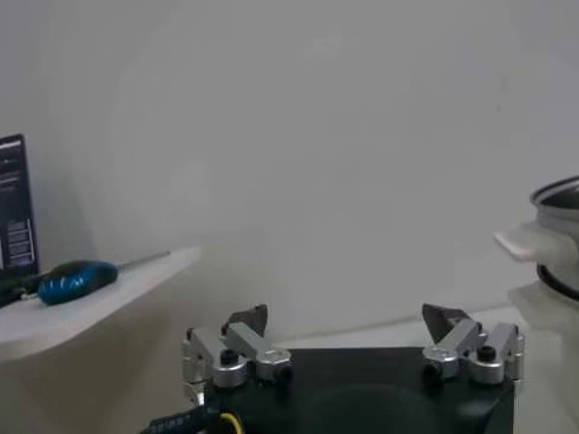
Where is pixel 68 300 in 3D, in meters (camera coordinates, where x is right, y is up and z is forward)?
(-0.238, -0.090, 0.441)

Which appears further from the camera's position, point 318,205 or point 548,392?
point 318,205

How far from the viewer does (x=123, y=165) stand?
745 millimetres

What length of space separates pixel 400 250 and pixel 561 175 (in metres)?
0.280

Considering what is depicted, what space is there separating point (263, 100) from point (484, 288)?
0.490m

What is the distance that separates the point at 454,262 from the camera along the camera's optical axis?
0.628 meters

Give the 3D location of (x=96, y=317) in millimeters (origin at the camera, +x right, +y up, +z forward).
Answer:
(-187, -98, 393)

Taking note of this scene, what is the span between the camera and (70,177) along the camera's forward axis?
0.775 metres

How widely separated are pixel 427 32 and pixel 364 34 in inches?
3.85

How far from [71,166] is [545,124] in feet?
2.740

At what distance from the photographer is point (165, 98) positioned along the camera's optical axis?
2.322ft

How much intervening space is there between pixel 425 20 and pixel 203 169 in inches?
17.43

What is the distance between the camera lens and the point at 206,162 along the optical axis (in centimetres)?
70.5

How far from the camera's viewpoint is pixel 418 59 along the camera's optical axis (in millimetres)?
597

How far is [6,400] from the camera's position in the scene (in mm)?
875

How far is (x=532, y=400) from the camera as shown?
0.386 meters

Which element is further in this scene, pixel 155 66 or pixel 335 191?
pixel 155 66

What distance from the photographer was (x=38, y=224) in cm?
80.3

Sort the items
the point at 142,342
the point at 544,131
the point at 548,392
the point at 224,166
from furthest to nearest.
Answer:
the point at 142,342 → the point at 224,166 → the point at 544,131 → the point at 548,392

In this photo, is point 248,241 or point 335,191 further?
point 248,241

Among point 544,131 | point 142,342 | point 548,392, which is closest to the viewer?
point 548,392

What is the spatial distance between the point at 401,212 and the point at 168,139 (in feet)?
1.419

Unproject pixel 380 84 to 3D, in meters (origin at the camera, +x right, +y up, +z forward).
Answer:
(0.148, 0.214, 0.616)
